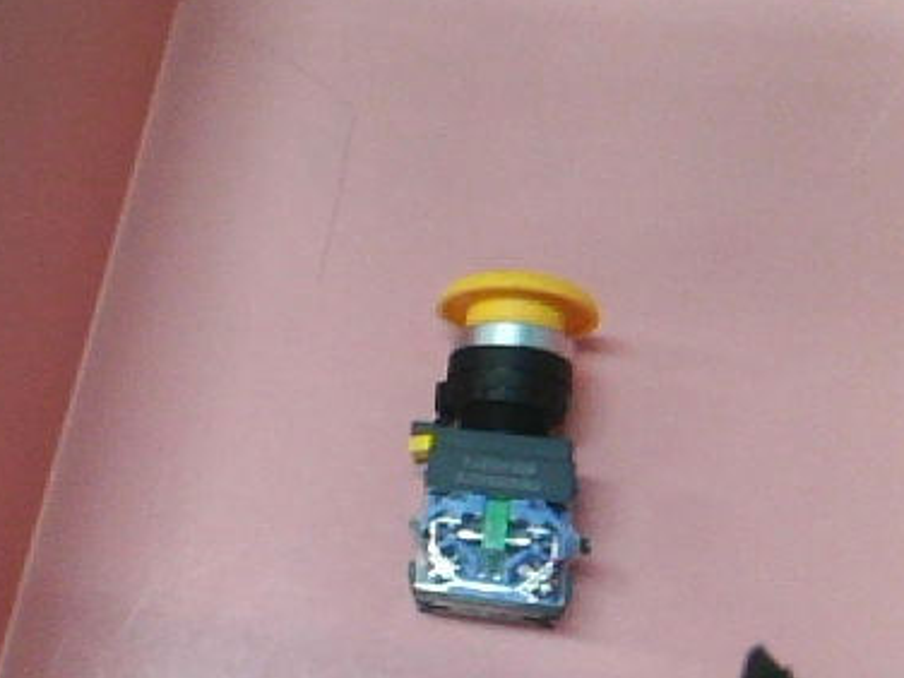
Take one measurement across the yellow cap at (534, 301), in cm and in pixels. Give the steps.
Real span ≈ 3.5 cm
Endpoints: (444, 293), (598, 307)
Span in pixels = √((598 - 444)² + (307 - 293)²) = 155 px
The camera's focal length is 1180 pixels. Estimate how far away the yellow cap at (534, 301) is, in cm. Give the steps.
Depth = focal length × real span / span in pixels = 1180 × 3.5 / 155 = 26.6 cm
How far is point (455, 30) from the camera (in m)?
0.34
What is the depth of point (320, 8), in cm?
34.2
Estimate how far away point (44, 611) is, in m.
0.29
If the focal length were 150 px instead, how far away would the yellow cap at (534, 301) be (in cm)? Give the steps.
Depth = focal length × real span / span in pixels = 150 × 3.5 / 155 = 3.4 cm
